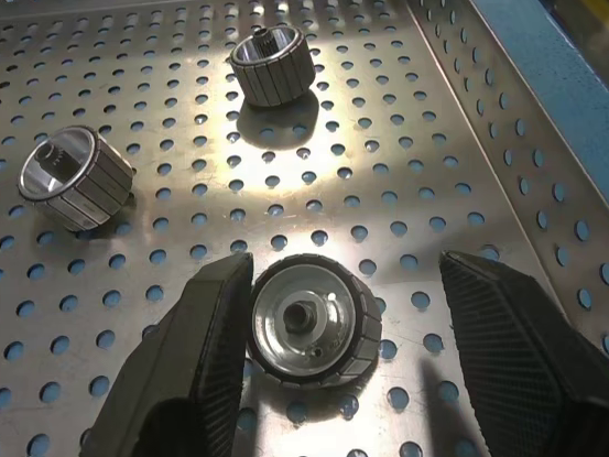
the metal roller at pixel <272, 62> span across ... 1.3 inches.
the metal roller at pixel <272, 62> distance from viewpoint ... 7.1 inches.
